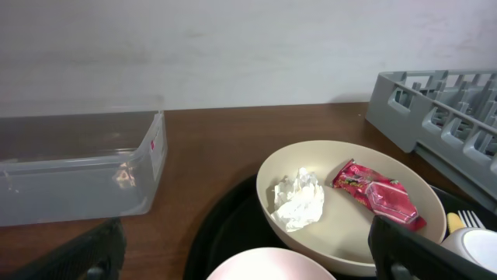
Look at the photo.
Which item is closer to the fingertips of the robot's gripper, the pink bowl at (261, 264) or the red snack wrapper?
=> the pink bowl
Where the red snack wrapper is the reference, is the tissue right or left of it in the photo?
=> left
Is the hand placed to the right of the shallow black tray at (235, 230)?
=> yep
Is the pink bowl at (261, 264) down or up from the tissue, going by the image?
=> down
